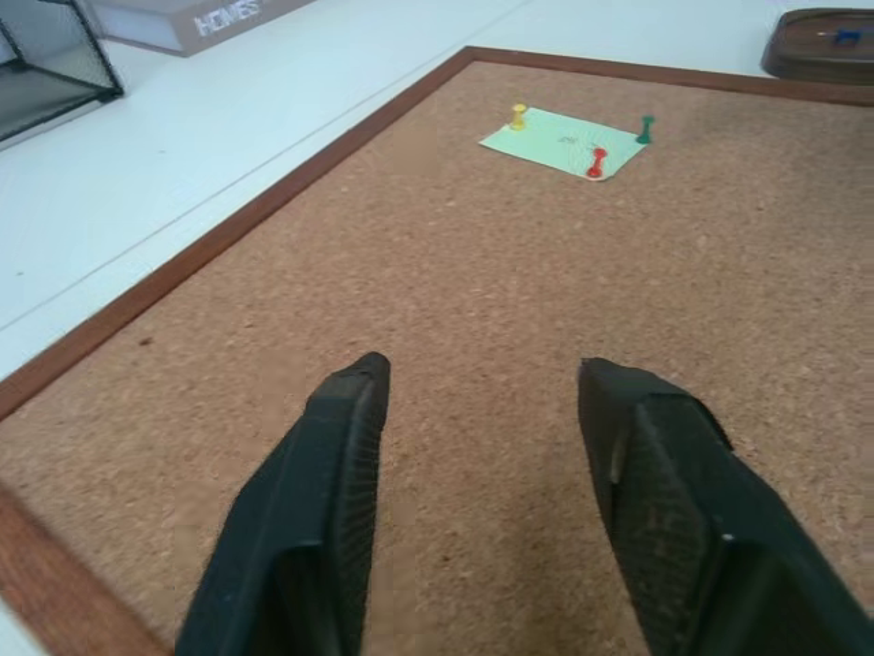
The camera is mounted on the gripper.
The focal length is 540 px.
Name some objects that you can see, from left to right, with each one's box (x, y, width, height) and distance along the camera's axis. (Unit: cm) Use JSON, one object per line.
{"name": "cork board", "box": [0, 63, 874, 592], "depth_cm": 20.4}
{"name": "green paper note", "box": [481, 108, 165, 74], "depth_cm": 28.1}
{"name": "yellow push pin", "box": [509, 104, 18, 27], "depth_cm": 30.0}
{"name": "brown plastic case", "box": [762, 8, 112, 77], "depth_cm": 33.1}

